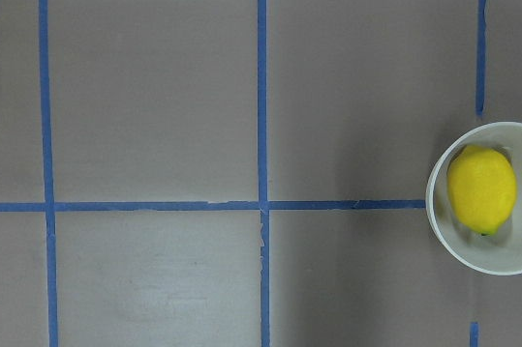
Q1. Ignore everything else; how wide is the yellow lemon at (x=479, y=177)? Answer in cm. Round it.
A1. I'd say 7 cm.

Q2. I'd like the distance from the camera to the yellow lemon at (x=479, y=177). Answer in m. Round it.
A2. 0.45 m, roughly.

